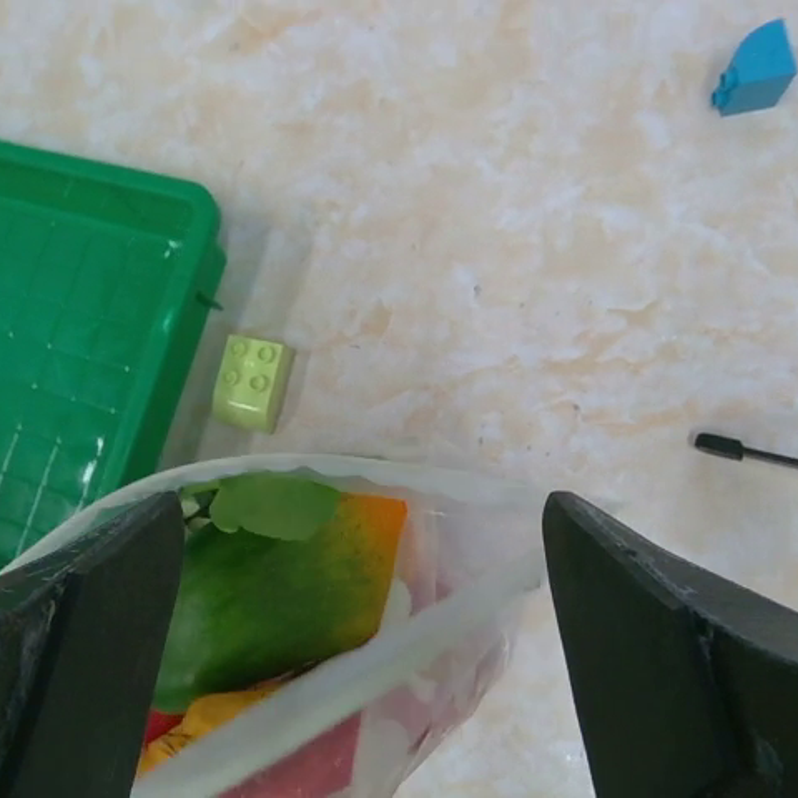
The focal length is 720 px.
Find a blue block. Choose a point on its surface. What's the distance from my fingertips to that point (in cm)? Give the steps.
Where the fingertips would meet: at (361, 503), depth ≈ 14.9 cm
Blue block: at (757, 70), depth ≈ 36.4 cm
Ahead = object depth − fingertip depth = 36.4 − 14.9 = 21.5 cm
Right of the fingertips ≈ 19.6 cm
Down from the fingertips ≈ -19.1 cm
Total distance = √(ahead² + right² + down²) = √(21.5² + 19.6² + (-19.1)²) = 34.8 cm
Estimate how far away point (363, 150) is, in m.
0.422
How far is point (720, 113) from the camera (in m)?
0.393
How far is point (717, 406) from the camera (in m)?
0.367
